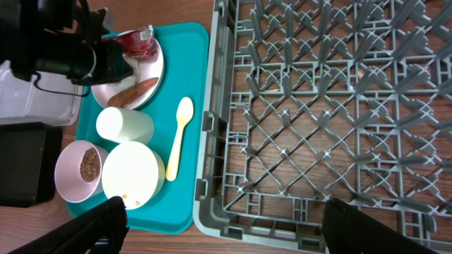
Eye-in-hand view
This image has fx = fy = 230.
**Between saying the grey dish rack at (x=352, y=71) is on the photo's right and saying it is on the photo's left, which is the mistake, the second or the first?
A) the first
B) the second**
B

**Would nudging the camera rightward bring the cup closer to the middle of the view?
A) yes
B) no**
B

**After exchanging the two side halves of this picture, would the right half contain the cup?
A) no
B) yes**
B

